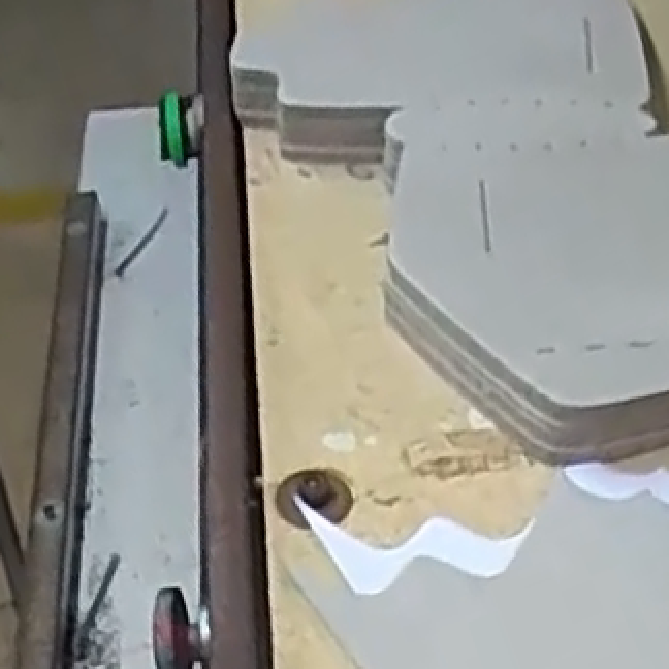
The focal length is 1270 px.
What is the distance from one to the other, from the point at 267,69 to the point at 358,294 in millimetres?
119

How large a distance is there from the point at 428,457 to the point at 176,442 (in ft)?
1.644

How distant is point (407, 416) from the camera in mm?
413

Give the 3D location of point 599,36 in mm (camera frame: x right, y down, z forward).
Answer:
(106, -119, 529)

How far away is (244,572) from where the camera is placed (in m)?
0.358

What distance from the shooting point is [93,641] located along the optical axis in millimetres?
752

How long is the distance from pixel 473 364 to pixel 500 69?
16.1cm

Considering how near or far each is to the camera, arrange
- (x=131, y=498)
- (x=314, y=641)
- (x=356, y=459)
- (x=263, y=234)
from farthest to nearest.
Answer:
(x=131, y=498) > (x=263, y=234) > (x=356, y=459) > (x=314, y=641)

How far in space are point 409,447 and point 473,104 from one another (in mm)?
158

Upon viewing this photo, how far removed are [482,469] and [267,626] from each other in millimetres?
90

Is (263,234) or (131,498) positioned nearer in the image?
(263,234)

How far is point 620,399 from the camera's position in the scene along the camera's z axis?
1.248ft

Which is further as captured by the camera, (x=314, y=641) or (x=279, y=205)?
(x=279, y=205)

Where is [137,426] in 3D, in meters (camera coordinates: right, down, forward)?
(-0.140, 0.065, 0.894)

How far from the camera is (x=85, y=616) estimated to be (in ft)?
2.518

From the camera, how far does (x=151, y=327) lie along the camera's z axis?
3.127 feet

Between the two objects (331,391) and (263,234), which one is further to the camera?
(263,234)

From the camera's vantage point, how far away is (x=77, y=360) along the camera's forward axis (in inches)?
35.79

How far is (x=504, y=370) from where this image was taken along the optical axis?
1.265 feet

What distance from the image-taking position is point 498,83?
0.508m

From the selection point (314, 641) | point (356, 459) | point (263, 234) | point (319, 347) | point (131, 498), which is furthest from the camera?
point (131, 498)

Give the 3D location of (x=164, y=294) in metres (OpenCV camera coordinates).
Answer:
(-0.133, -0.031, 0.994)

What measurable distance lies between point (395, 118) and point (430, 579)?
20.3cm
